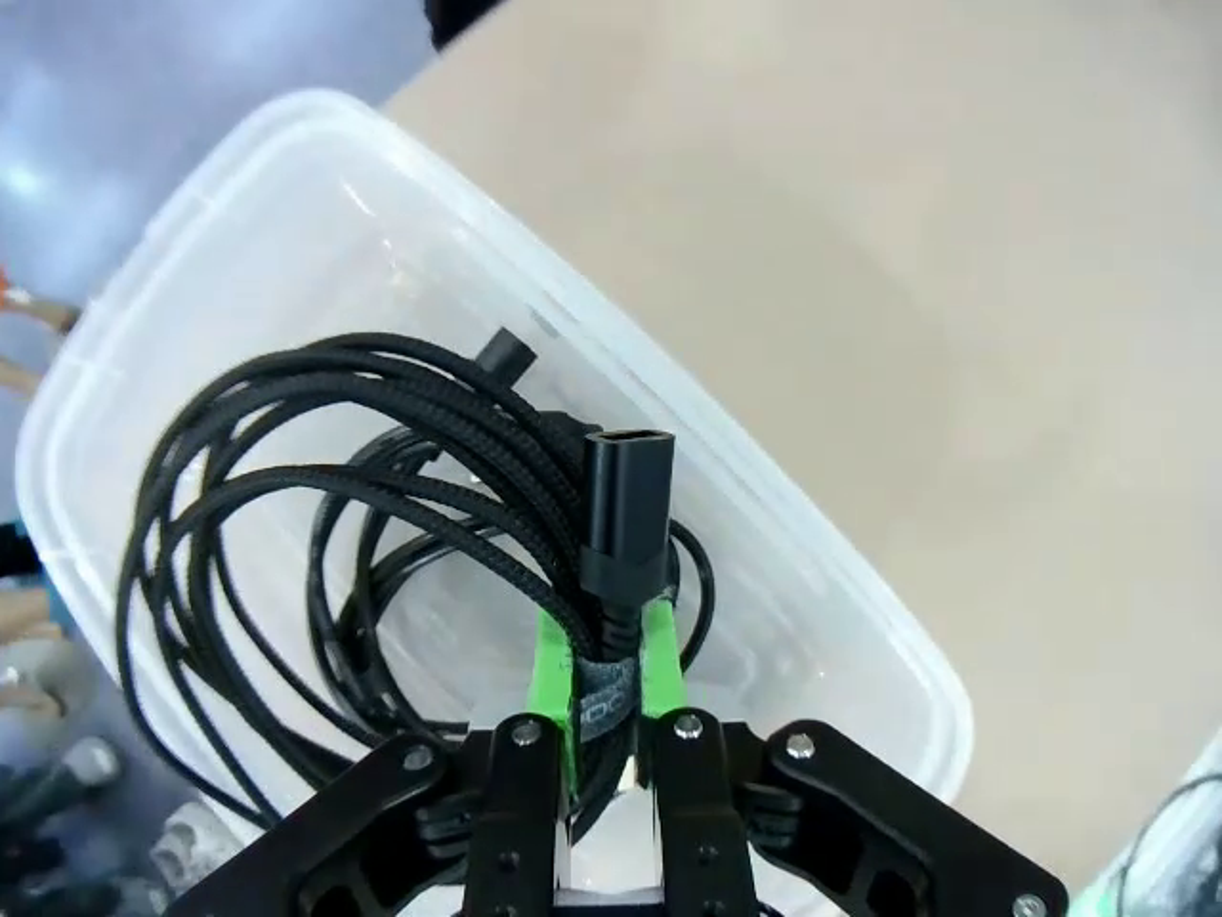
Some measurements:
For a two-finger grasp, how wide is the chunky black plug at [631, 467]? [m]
0.017

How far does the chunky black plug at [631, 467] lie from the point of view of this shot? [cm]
12.9

